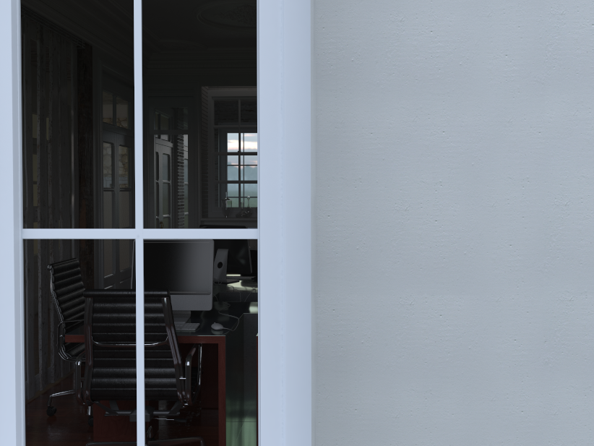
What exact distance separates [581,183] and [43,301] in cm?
432

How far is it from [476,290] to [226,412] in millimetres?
2286

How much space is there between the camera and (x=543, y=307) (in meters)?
1.49

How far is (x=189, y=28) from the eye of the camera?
587 centimetres

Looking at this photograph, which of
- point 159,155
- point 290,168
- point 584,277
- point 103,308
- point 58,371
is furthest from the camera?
point 159,155

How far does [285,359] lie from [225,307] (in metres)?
2.90

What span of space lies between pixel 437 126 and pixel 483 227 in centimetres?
26

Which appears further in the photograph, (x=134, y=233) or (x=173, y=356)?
(x=173, y=356)

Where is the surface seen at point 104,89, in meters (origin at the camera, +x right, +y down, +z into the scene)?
(-1.82, -1.26, 6.07)

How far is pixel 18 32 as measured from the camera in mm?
1445

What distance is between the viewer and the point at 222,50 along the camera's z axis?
6.65 metres

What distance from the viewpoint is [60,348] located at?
426 centimetres

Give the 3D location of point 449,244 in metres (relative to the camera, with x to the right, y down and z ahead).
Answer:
(0.36, 0.05, 1.50)

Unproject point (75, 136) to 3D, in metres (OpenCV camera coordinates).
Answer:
(-1.86, -0.72, 5.42)

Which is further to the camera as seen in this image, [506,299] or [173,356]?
[173,356]

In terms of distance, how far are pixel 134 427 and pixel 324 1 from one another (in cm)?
313

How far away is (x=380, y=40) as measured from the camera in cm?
149

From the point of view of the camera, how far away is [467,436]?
1.52 meters

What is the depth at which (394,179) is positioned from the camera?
4.93 ft

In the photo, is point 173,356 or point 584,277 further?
point 173,356

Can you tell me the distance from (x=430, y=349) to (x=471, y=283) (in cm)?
18

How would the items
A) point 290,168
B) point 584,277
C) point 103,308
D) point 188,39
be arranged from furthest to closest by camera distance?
1. point 188,39
2. point 103,308
3. point 584,277
4. point 290,168

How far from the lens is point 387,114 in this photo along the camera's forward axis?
59.0 inches
